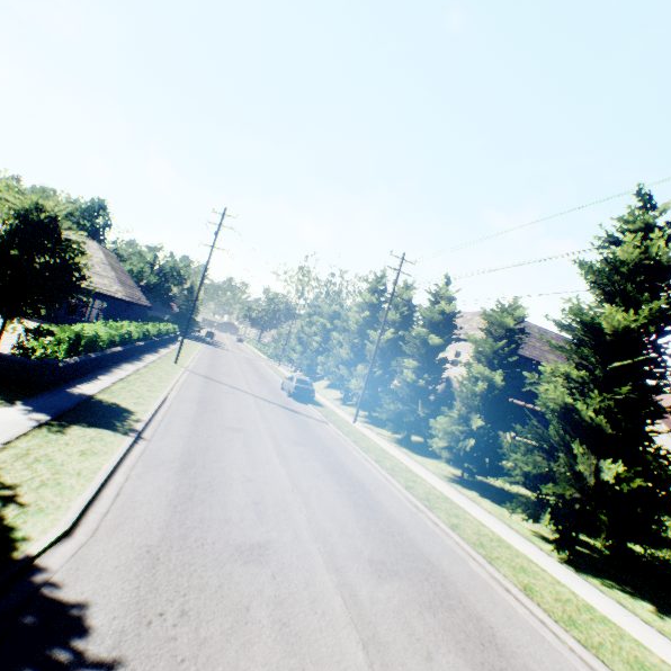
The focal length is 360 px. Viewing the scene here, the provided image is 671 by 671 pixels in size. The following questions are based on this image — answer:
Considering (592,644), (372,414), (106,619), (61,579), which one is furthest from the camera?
(372,414)

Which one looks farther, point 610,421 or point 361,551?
point 610,421

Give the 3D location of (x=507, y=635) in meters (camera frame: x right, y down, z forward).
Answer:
(3.05, 5.34, 6.35)

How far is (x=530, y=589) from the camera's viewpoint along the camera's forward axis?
8.10 meters

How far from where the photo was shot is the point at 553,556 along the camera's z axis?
10.5m

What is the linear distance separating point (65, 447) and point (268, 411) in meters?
11.8

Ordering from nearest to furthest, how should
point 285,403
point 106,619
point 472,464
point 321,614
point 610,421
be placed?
point 106,619 → point 321,614 → point 610,421 → point 472,464 → point 285,403

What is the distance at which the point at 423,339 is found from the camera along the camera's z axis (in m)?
21.8

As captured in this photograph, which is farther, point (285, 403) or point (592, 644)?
point (285, 403)

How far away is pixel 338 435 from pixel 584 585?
1172 centimetres

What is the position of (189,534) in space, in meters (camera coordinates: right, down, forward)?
(-2.65, 3.62, 6.48)

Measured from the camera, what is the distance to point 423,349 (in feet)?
73.1

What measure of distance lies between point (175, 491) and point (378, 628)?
4941 millimetres

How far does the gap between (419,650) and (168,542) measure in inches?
171

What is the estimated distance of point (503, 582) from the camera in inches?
320

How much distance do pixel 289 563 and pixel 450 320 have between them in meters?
18.1

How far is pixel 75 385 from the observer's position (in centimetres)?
1319

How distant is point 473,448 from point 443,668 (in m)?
11.7

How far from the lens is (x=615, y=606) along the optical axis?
337 inches

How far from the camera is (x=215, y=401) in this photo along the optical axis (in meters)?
18.1

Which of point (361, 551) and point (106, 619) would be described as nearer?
point (106, 619)

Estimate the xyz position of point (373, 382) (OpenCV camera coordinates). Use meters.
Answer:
(2.82, 3.56, 26.90)

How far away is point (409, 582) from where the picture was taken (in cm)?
707
